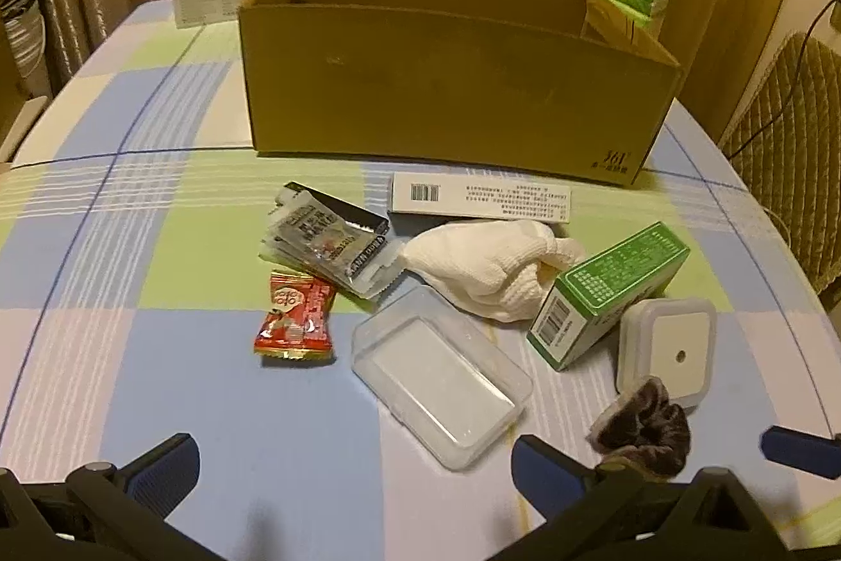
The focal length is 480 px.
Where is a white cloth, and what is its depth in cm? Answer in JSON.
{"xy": [491, 265], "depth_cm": 25.1}
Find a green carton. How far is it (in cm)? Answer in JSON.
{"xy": [607, 293], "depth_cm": 22.6}
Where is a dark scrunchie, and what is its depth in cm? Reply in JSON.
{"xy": [645, 428], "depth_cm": 21.1}
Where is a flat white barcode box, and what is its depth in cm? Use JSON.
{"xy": [482, 197], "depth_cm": 30.0}
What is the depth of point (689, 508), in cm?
6.8
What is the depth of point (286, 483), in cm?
22.2
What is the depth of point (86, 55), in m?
1.287
